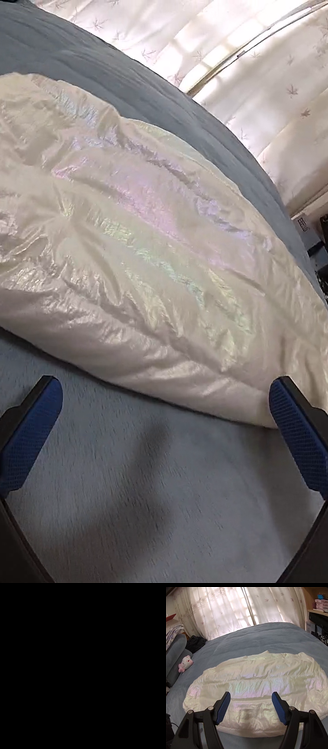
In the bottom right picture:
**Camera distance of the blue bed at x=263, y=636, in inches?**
23.7 inches

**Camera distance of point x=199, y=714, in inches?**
2.4 inches

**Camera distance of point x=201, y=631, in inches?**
46.3 inches

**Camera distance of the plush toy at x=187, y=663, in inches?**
25.9 inches

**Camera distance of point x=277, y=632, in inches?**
24.3 inches

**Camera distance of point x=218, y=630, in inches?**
47.3 inches

